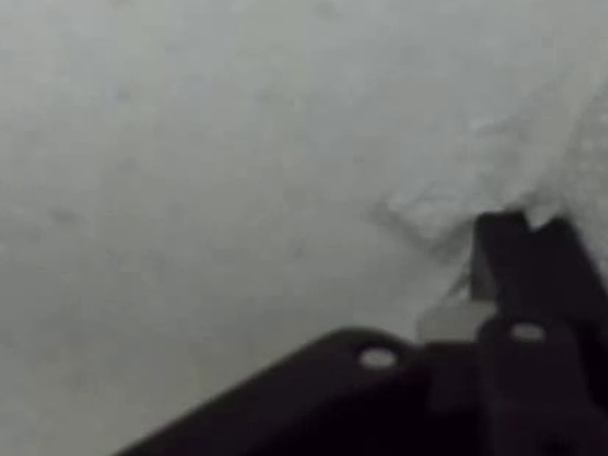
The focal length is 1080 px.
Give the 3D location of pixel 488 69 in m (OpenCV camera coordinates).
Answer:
(0.029, -0.025, 0.166)

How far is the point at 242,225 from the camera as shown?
0.181 meters

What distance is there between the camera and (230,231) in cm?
18.2

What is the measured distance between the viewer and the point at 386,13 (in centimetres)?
16.6

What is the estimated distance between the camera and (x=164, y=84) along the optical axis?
17.5 cm

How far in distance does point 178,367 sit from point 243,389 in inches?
3.05

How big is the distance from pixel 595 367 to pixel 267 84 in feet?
0.239

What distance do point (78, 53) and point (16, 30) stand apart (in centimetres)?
1.1

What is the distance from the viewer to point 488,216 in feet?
0.543

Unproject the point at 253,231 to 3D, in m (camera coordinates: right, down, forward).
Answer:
(-0.008, 0.001, 0.181)

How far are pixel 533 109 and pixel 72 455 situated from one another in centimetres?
10.4

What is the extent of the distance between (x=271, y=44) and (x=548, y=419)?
8.7cm

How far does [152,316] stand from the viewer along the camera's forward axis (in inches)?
7.46

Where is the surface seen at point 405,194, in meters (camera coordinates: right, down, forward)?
(0.017, -0.005, 0.175)

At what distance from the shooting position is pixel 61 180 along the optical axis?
183mm

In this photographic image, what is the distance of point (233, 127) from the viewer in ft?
0.576

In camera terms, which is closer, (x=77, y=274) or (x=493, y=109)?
(x=493, y=109)

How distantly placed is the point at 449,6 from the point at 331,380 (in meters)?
0.072

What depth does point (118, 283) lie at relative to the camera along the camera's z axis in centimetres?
18.8
